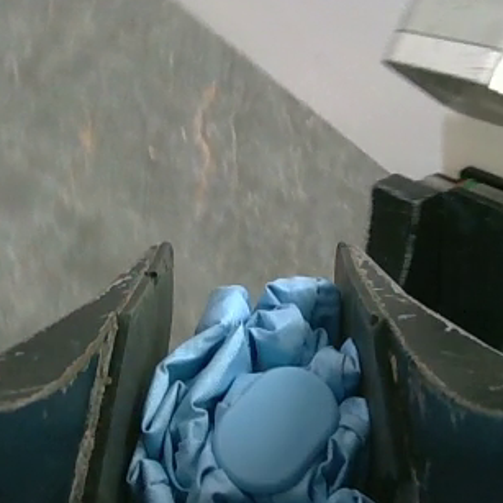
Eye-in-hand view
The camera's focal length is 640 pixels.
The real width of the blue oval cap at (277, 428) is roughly 13 millimeters.
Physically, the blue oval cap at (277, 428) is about 19 millimeters in length.
